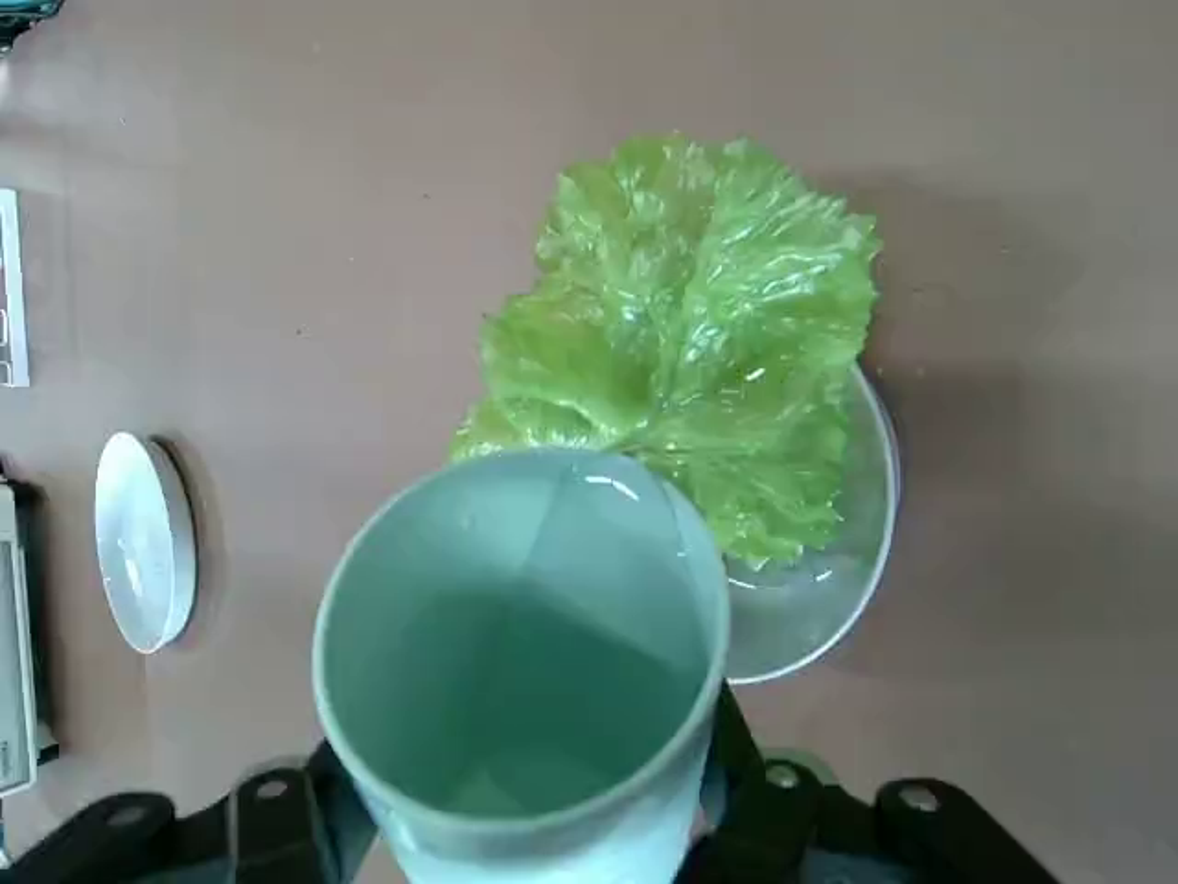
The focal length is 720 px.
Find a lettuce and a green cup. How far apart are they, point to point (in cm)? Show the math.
Lettuce: at (692, 380), depth: about 19.9 cm
Green cup: at (523, 663), depth: about 16.8 cm
Gap in the image plane: about 8.2 cm
Depth gap = 19.9 - 16.8 = 3.1 cm
Distance = sqrt(gap in the image plane^2 + depth gap^2) = sqrt(8.2^2 + 3.1^2) = 8.8 cm
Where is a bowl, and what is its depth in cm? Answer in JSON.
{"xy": [829, 590], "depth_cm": 19.1}
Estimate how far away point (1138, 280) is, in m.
0.18
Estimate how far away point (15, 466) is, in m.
0.90
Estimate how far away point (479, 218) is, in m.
0.33
